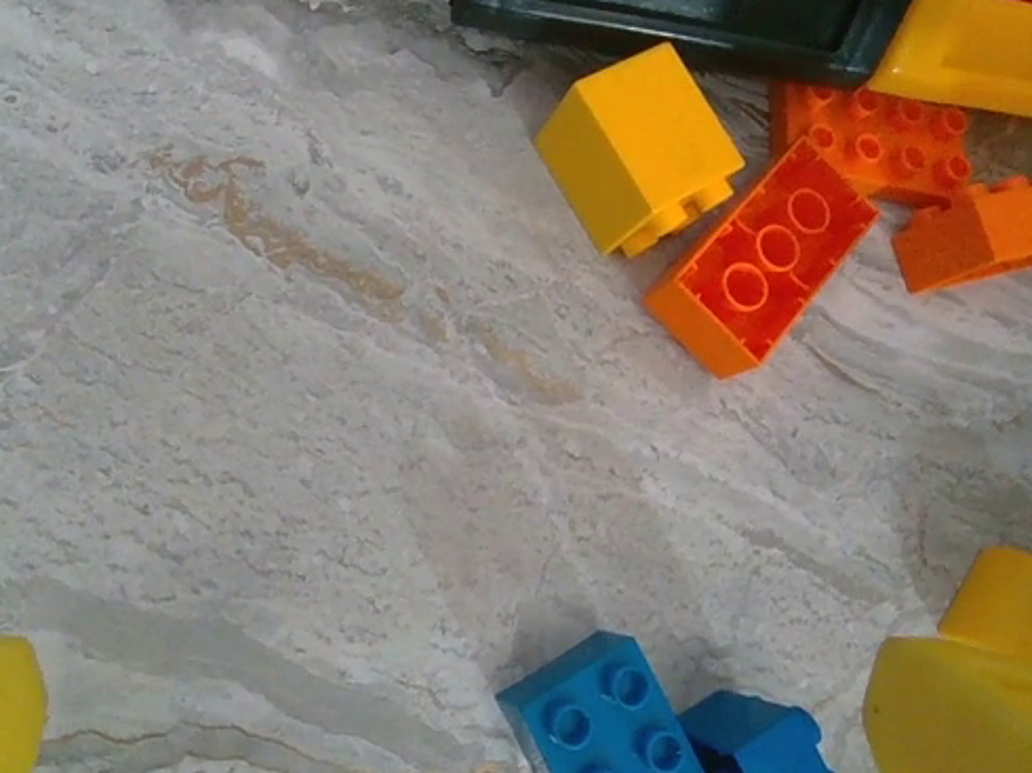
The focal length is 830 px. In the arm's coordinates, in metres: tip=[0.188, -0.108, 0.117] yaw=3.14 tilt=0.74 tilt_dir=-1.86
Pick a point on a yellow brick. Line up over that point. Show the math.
Yellow brick: pixel (639, 146)
Where the gripper would land: (340, 636)
Error right in the image ≈ 0.066 m
Error up in the image ≈ 0.117 m
Image right, in the arm's axes = (cos(yaw), sin(yaw)) = (cos(3.14), sin(3.14)) = (-1.000, 0.002)
Image up, in the arm's axes = (-sin(yaw), cos(yaw)) = (-0.002, -1.000)
Move = error right × image right + error up × image up = 0.066 × (-1.000, 0.002) + 0.117 × (-0.002, -1.000) = (-0.066, -0.117) m
Goal = tip + move = (0.188, -0.108) + (-0.066, -0.117) = (0.122, -0.225) m
Distance to move = √((-0.066)² + (-0.117)²) = 0.134 m
Already lined up (within 0.02 m)? 0.134 ≥ 0.02, so no
